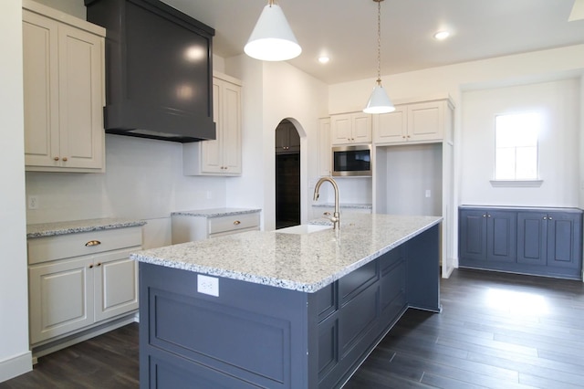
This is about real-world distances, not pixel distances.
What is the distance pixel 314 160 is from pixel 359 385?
150 inches

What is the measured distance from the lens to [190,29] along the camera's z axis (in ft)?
11.5

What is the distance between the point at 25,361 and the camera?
2268 mm

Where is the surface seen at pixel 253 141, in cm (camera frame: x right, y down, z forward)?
(-49, -67, 443)

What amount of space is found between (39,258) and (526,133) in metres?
5.70

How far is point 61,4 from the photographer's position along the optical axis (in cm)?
291

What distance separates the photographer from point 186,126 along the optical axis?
135 inches

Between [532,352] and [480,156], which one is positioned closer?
[532,352]

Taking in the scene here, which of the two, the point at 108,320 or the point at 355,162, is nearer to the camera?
the point at 108,320

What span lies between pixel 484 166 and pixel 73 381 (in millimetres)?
5343

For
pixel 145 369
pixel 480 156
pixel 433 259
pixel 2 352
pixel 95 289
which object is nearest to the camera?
pixel 145 369

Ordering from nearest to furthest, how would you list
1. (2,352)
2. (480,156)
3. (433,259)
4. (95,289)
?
(2,352) < (95,289) < (433,259) < (480,156)

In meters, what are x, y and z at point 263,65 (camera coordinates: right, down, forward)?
(-0.35, -1.58, 4.32)

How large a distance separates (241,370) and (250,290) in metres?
0.33

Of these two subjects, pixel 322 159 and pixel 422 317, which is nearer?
pixel 422 317

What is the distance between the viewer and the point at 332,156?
5.40m

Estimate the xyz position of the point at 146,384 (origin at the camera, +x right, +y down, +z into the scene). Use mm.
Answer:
(-695, 908, 1684)

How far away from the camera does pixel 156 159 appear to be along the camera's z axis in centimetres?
376

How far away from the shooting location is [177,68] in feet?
11.0

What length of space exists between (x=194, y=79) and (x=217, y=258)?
8.40 ft

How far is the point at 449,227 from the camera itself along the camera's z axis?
4805mm

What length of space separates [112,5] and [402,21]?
2.68 meters

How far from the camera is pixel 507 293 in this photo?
12.6 ft
